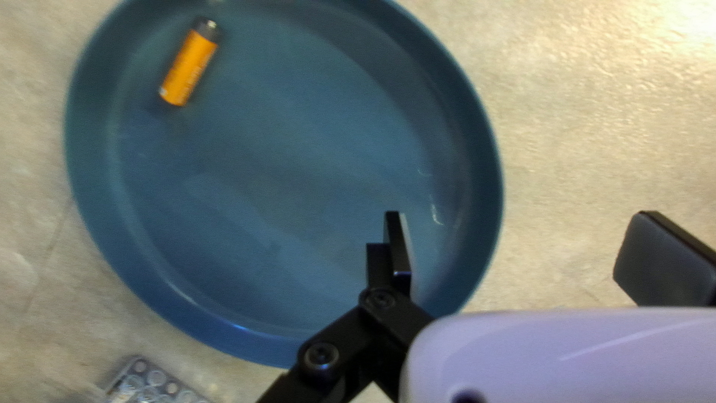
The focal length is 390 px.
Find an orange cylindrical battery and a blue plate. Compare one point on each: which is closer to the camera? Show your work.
Orange cylindrical battery: at (200, 45), depth ≈ 20.3 cm
Blue plate: at (237, 186), depth ≈ 24.5 cm
Comparison: 20.3 < 24.5
Closer to the camera: orange cylindrical battery
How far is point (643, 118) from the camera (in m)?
0.203
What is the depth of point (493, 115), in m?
0.211
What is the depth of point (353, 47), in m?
0.200
